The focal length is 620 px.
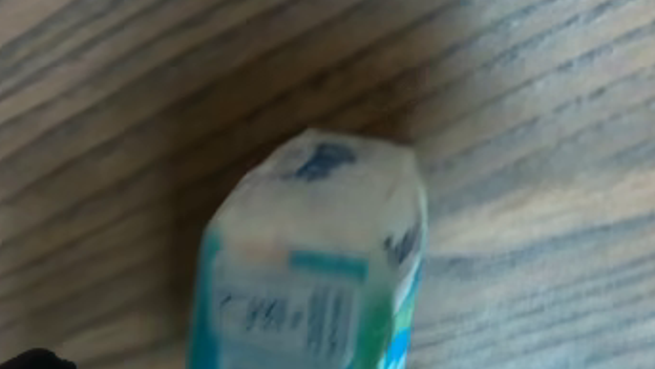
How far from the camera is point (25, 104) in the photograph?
4.96 inches

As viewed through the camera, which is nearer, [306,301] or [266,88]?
[306,301]

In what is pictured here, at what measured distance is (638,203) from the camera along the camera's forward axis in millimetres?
122

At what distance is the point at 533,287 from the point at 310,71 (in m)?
0.065

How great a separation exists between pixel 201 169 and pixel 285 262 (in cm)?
5.5

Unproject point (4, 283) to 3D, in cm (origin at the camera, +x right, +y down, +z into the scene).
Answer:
(-6.9, 2.1, 13.9)

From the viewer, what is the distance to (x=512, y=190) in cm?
12.3

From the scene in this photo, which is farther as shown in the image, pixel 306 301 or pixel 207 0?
pixel 207 0

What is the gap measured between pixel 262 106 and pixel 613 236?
7.6cm

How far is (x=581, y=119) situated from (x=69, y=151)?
10.2 cm

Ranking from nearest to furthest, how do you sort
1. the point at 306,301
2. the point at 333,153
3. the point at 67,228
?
the point at 306,301 → the point at 333,153 → the point at 67,228

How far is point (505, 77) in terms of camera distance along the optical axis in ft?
0.382

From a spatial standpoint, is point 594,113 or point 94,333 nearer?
point 594,113

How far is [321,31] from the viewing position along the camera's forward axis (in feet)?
0.383

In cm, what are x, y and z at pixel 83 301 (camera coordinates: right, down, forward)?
(-5.3, 2.5, 13.9)

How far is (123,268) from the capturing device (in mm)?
135

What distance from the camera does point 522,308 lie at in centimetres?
13.1

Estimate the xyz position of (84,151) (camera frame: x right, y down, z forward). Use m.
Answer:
(-0.048, -0.007, 0.128)

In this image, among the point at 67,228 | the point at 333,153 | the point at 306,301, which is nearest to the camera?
the point at 306,301

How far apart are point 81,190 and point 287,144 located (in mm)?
45

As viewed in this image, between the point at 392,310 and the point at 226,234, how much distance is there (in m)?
0.024

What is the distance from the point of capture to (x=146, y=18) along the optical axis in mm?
119

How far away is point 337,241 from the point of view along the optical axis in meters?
0.078
